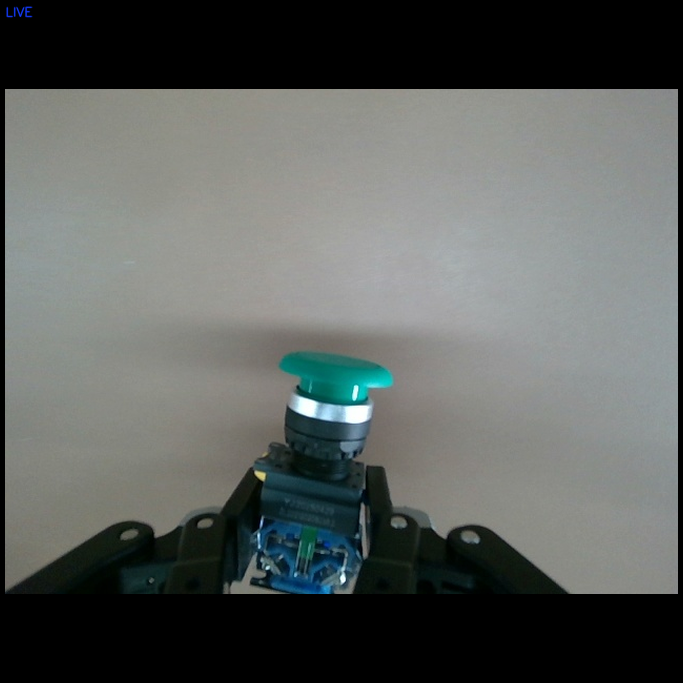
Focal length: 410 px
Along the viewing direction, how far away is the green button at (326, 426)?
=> Roughly 13.2cm
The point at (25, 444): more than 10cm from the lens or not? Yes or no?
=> Yes
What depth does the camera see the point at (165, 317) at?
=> Roughly 30.6cm
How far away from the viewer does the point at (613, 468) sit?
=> Roughly 29.2cm
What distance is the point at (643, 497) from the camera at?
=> Roughly 29.3cm
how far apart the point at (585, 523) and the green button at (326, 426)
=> Roughly 27.0cm
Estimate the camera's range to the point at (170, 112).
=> Roughly 29.1cm
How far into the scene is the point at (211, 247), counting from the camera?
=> Roughly 29.9cm
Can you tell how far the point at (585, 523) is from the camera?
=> Roughly 29.8cm
